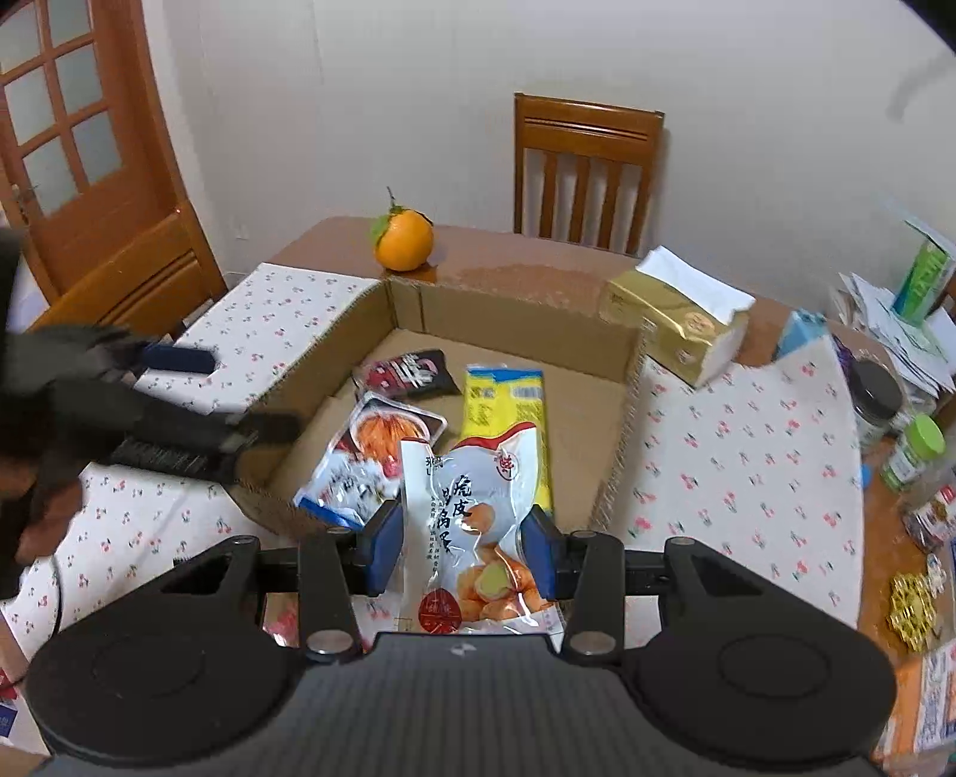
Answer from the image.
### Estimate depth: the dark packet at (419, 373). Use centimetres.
The camera is 38.5 centimetres from the dark packet at (419, 373).

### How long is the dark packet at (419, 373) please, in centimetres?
around 8.4 centimetres

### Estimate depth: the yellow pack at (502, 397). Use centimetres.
Depth: 35.8 centimetres.

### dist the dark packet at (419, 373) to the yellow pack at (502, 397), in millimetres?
That's roughly 78 millimetres.

